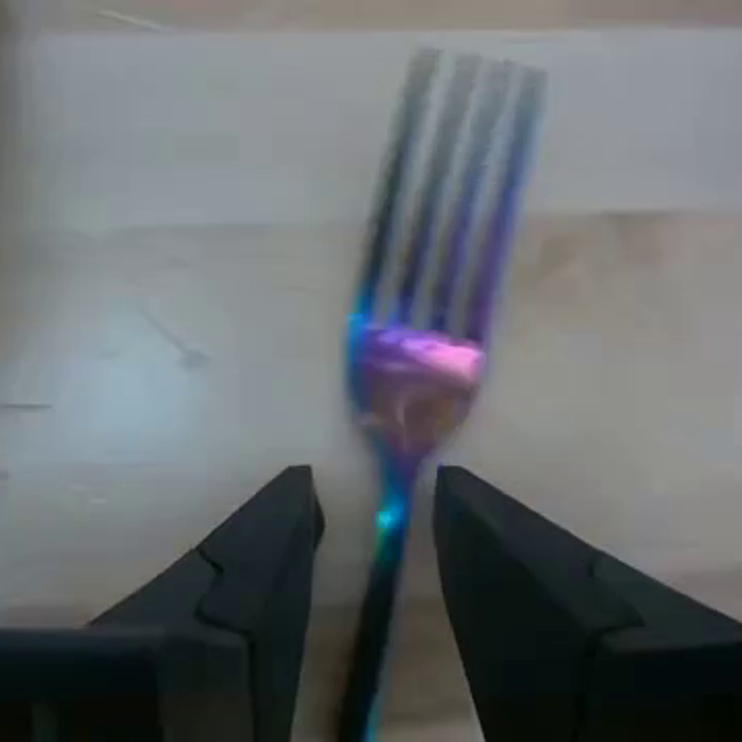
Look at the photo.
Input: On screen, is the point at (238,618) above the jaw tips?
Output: nope
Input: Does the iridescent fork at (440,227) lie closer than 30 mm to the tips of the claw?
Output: nope
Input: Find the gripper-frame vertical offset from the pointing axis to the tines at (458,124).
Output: up: 56 mm
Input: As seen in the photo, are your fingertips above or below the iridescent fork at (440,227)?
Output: below
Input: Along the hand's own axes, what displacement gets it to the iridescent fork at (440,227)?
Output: right: 14 mm; up: 38 mm; forward: 29 mm
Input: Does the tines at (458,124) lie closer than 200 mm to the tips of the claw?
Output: yep
